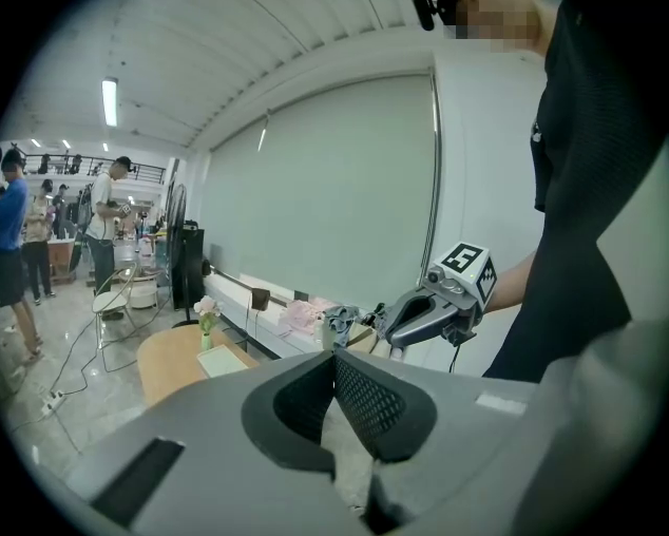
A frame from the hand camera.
Measured from the camera, the spot at pixel column 204, row 287 is 1.8m away.
The spot at pixel column 323, row 232 sits 1.2m from the camera.
Along the camera's viewing axis, the spot at pixel column 246, row 153 is 1.6m out.
The spot at pixel column 373, row 209 is at a depth of 1.0m.
Between the spot at pixel column 235, row 140 and the spot at pixel column 212, row 364, the more distant from the lens is the spot at pixel column 235, row 140.
The actual distance between the spot at pixel column 204, row 287 and the spot at pixel column 212, row 364 is close to 1.9m.
